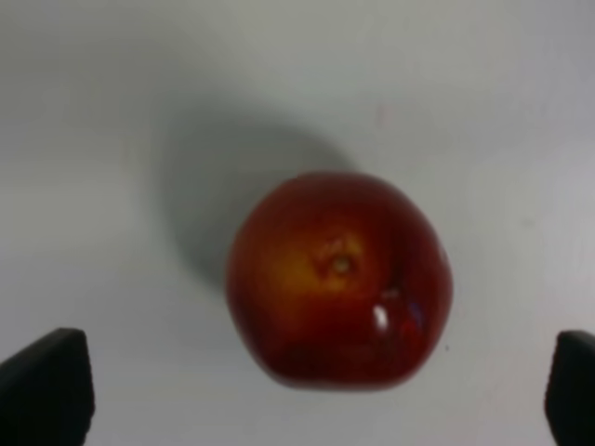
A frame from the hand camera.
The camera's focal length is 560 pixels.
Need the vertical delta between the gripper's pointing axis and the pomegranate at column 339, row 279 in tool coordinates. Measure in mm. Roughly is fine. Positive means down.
-6
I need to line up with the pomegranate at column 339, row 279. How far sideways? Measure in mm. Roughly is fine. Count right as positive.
6
